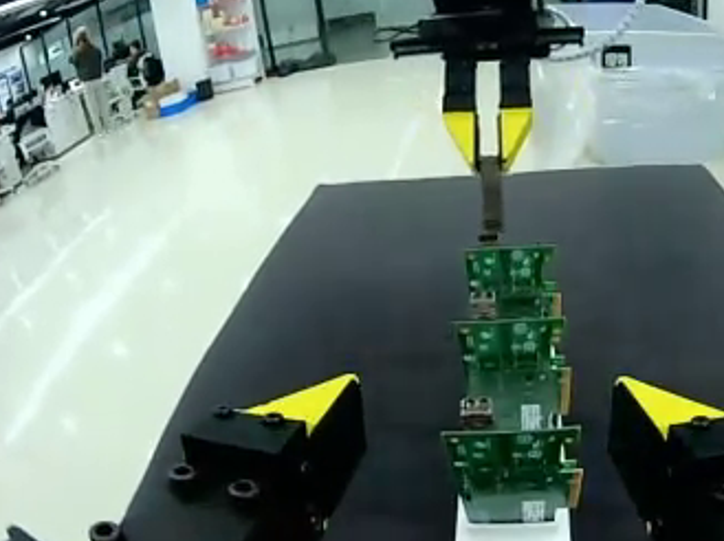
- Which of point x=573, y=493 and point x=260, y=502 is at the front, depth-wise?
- Point x=260, y=502 is closer.
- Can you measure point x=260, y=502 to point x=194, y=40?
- I get 6.61 m.
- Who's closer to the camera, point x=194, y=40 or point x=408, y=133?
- Point x=408, y=133, it seems.
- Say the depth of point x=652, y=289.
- The camera is 0.44 m from point x=652, y=289.
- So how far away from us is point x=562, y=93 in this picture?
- Depth: 2.48 m.
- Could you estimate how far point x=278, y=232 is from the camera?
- 2.46 m.
